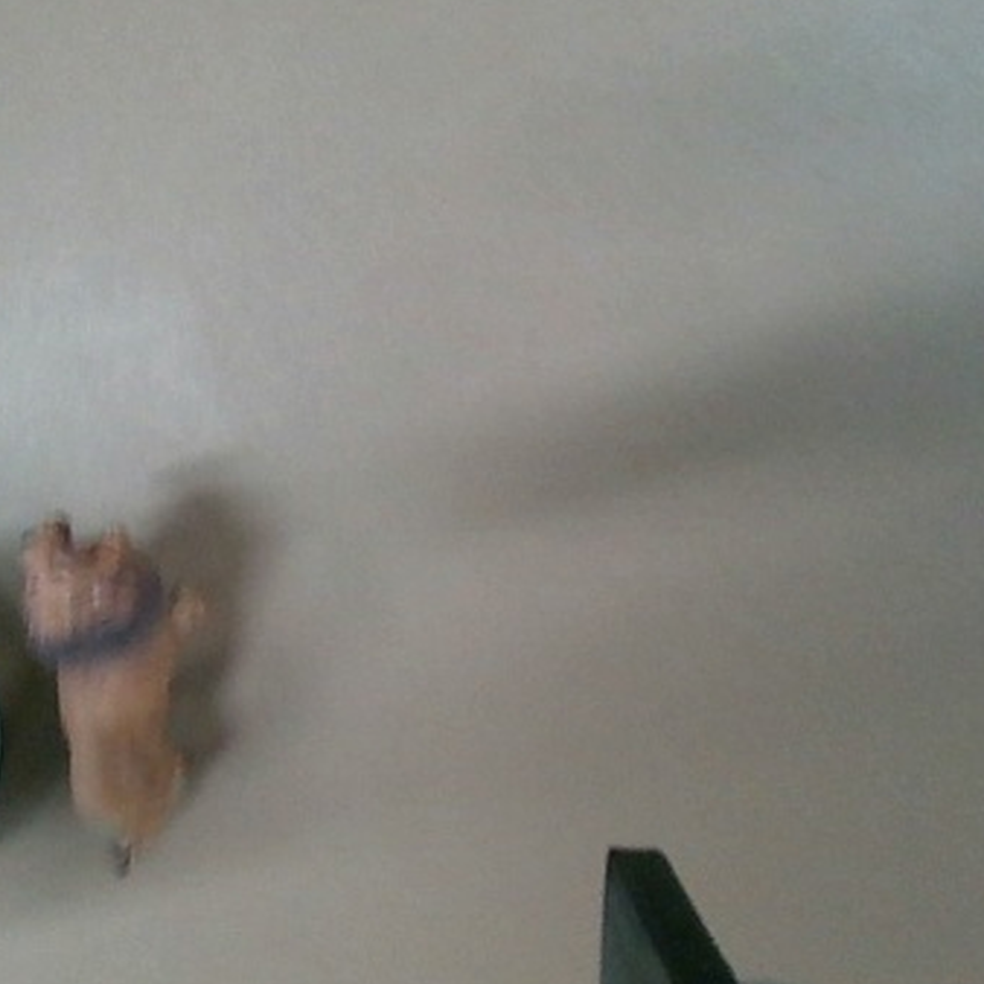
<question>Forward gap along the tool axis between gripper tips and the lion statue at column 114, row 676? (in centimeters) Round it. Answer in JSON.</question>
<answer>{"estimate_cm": 12}</answer>
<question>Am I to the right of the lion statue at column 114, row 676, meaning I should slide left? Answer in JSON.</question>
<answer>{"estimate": true}</answer>
